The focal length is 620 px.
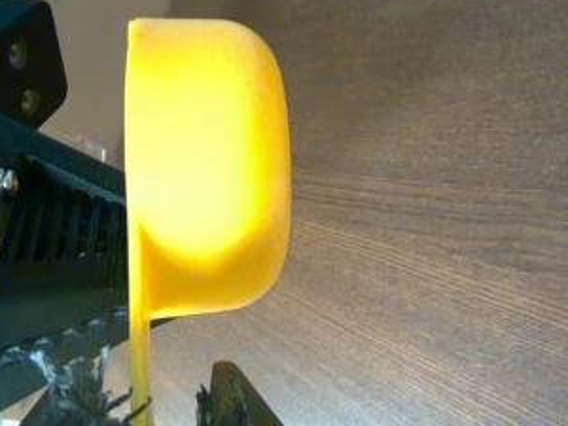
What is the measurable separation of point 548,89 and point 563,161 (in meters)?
0.041

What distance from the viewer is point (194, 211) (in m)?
0.098

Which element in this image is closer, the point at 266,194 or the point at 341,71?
the point at 266,194

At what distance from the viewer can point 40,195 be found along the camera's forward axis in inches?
5.74

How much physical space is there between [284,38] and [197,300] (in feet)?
1.612

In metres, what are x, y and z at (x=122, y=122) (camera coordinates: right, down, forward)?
(-0.236, -0.132, 0.873)

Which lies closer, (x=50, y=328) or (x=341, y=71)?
(x=50, y=328)

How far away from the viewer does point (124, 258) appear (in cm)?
13.7

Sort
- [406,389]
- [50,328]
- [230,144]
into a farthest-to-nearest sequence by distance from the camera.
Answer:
[406,389] → [50,328] → [230,144]

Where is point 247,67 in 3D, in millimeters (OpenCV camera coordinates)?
(-6, -25, 103)

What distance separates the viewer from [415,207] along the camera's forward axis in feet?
1.223

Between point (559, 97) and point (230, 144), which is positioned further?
point (559, 97)

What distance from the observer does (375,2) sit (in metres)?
0.467

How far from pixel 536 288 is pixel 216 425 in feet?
0.828

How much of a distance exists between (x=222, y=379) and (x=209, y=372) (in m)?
0.417

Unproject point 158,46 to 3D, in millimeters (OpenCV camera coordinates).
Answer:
(-21, -28, 101)

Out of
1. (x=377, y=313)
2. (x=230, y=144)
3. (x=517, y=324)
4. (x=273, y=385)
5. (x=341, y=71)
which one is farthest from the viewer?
(x=341, y=71)

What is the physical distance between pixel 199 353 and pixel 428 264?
227 mm

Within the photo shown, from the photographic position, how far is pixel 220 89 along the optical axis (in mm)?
101

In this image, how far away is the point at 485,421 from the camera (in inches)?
11.83

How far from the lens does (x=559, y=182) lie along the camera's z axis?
308 millimetres

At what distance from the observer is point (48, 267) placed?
128 mm

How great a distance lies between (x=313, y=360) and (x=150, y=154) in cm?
32.2
